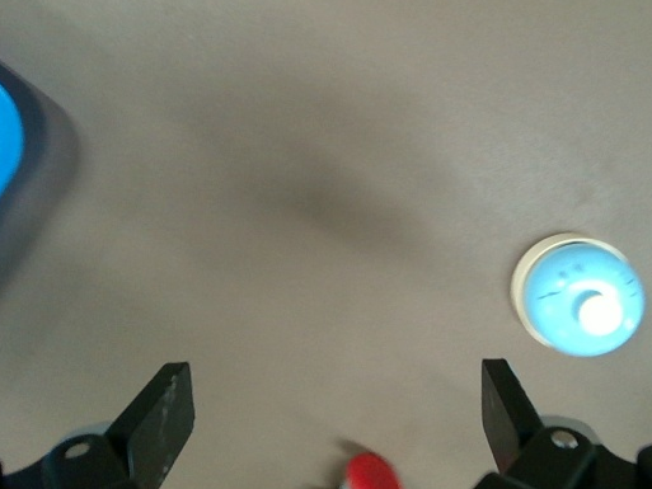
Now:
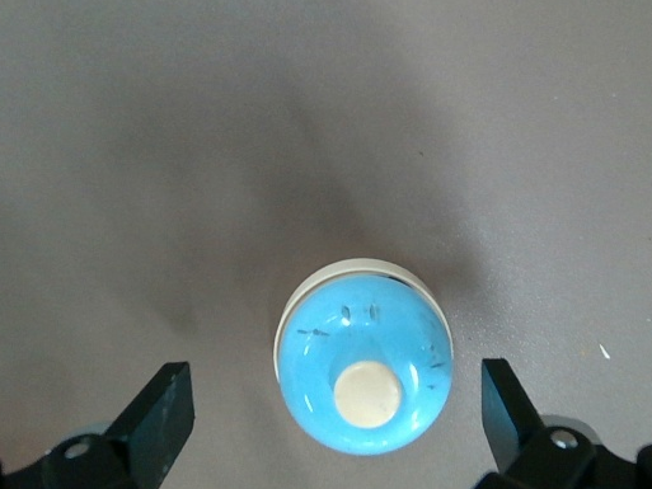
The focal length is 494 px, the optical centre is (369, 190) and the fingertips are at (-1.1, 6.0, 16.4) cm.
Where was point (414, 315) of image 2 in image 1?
[601, 259]
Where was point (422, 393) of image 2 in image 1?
[628, 301]
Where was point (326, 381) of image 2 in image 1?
[571, 318]
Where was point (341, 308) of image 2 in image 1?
[558, 273]
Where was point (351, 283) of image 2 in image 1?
[554, 257]
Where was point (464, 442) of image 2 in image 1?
out of view
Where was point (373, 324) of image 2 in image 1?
[582, 274]
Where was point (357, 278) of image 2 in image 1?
[555, 252]
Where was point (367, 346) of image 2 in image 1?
[585, 288]
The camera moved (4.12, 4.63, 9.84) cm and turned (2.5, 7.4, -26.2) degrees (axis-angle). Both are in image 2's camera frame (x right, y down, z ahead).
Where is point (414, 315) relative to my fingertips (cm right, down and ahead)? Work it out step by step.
Same point in image 1: (601, 259)
Lens distortion: small
Without the rotation = (601, 259) rotated by (-2.5, -7.4, 26.2) degrees = (475, 355)
Parallax in x = 475 - 414 = 61 px
Pixels from centre = 475 - 369 = 106 px
Depth = (focal length · move right - pixels from centre · move ahead) / parallax = (494 · 4.12 - 106 · 9.84) / 61 = (2035.28 - 1043.04) / 61 = 992.24 / 61 = 16.3 cm
Right of the camera = (x - centre x) · depth / focal length = (414 - 369) · 16.3 / 494 = 1.5 cm
Down from the camera = (y - centre y) · depth / focal length = (315 - 190) · 16.3 / 494 = 4.1 cm
Offset = (right, down, depth) - fingertips = (1.5, 4.1, 16.3) - (-1.1, 6.0, 16.4) = (2.6, -1.9, -0.1) cm
Would closing now pinch that exact spot? maybe
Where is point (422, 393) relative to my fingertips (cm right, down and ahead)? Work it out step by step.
Same point in image 1: (628, 301)
Lens distortion: small
Without the rotation = (628, 301) rotated by (-2.5, -7.4, 26.2) degrees = (481, 403)
Parallax in x = 481 - 422 = 59 px
Pixels from centre = 481 - 369 = 112 px
Depth = (focal length · move right - pixels from centre · move ahead) / parallax = (494 · 4.12 - 112 · 9.84) / 59 = (2035.28 - 1102.08) / 59 = 933.2 / 59 = 15.8 cm
Right of the camera = (x - centre x) · depth / focal length = (422 - 369) · 15.8 / 494 = 1.7 cm
Down from the camera = (y - centre y) · depth / focal length = (393 - 190) · 15.8 / 494 = 6.5 cm
Offset = (right, down, depth) - fingertips = (1.7, 6.5, 15.8) - (-1.1, 6.0, 16.4) = (2.8, 0.5, -0.6) cm
Would closing now pinch that exact spot? maybe
